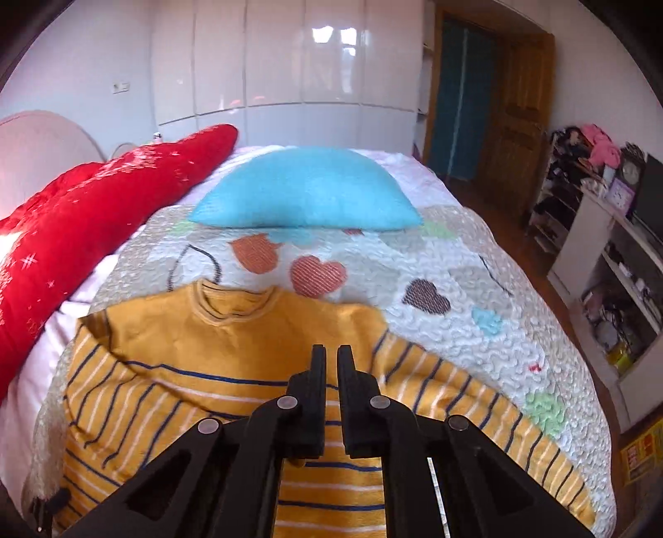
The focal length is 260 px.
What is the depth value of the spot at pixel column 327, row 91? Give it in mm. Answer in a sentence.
The spot at pixel column 327, row 91 has a depth from the camera of 1427 millimetres.
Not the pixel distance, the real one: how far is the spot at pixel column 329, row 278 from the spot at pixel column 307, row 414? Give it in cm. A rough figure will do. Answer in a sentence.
Measured point to point, the spot at pixel column 329, row 278 and the spot at pixel column 307, row 414 are 32 centimetres apart.
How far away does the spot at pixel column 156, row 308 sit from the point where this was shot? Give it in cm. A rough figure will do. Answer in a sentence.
The distance between the lens and the spot at pixel column 156, row 308 is 32 centimetres.
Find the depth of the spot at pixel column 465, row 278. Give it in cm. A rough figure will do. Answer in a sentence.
The range from the camera to the spot at pixel column 465, row 278 is 39 centimetres.
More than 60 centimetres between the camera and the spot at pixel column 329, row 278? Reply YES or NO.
NO.
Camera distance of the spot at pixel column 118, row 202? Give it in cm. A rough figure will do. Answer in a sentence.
From the viewpoint of this photo, the spot at pixel column 118, row 202 is 43 centimetres away.
